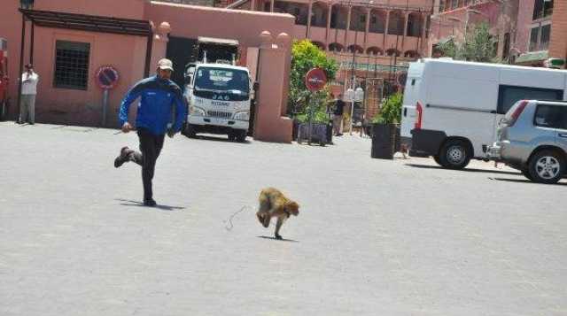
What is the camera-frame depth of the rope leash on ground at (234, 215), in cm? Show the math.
Edges: (249, 205), (226, 230)
Physical size across the view ≈ 36.1 cm
Apparent size = √((249 − 226)² + (230 − 205)²) = 34 px
Focal length ≈ 1380 px
Distance = focal length × physical size ÷ apparent size = 1380 × 36.1 ÷ 34 = 1465.2 cm
